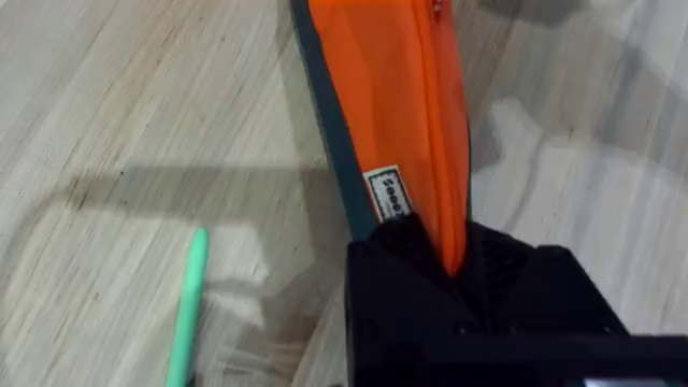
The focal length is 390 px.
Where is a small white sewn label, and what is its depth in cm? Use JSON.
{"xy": [383, 177], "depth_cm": 18.5}
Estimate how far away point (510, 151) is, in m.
0.28
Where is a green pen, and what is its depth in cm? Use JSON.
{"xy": [191, 290], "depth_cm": 21.5}
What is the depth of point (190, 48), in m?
0.23
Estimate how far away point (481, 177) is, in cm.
27.1
